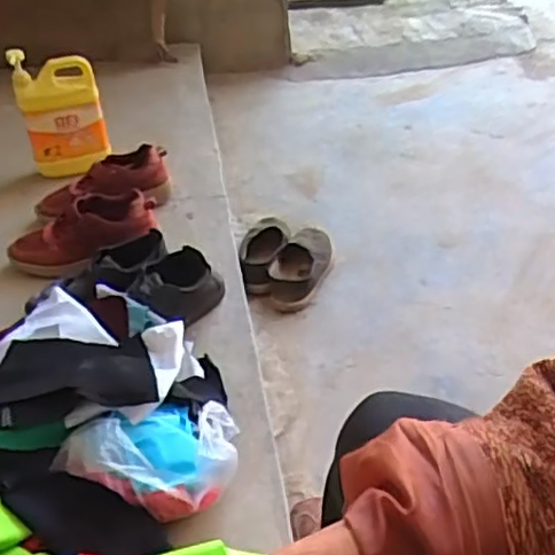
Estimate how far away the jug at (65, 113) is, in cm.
136.3
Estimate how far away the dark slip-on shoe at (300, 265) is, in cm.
131.7
